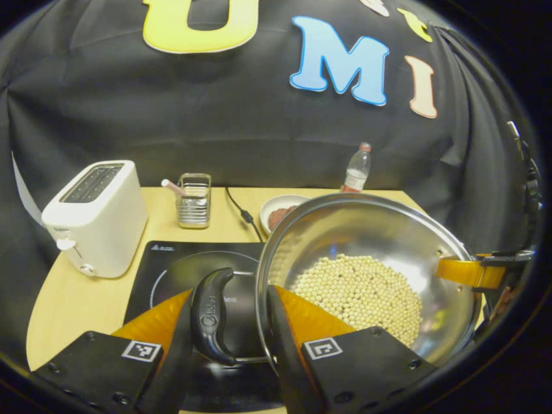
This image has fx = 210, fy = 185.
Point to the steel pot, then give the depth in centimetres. (x=366, y=236), 26.1 cm
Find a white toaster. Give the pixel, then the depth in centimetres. (x=96, y=219), 21.4 cm
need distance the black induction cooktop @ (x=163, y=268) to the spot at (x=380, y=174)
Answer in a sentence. The distance of the black induction cooktop @ (x=163, y=268) from the spot at (x=380, y=174) is about 81.2 cm.
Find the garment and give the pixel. I can't tell, because I don't see any garment.
